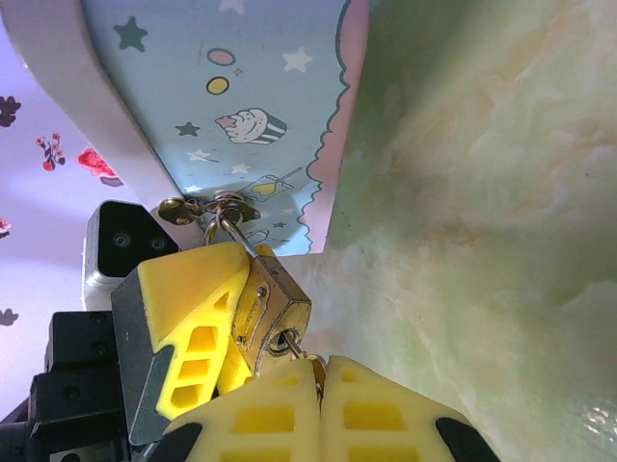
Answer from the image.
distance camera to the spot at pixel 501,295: 10.3 cm
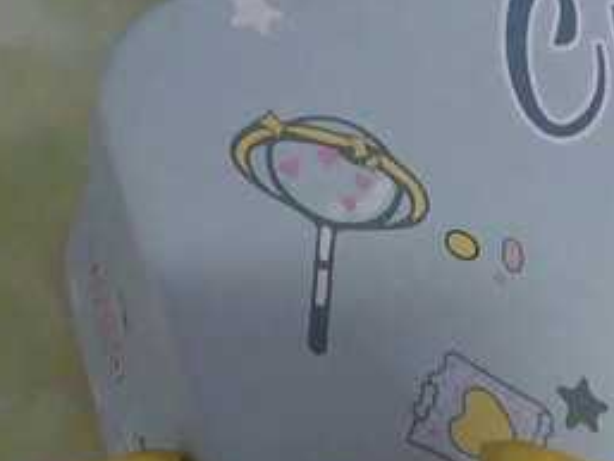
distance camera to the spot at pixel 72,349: 16.1 cm
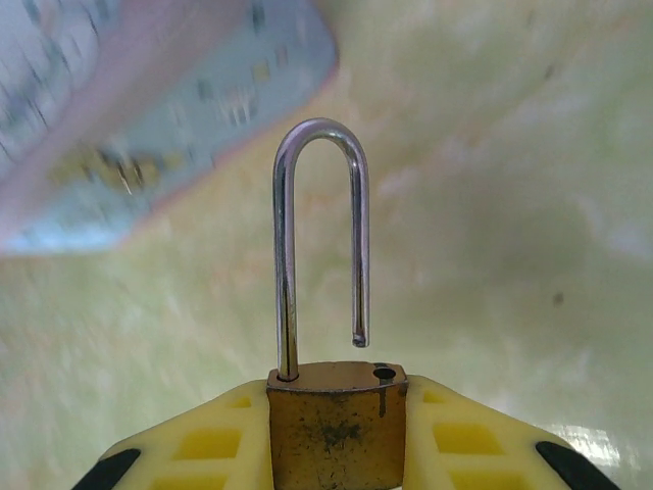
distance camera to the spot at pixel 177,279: 20.5 cm
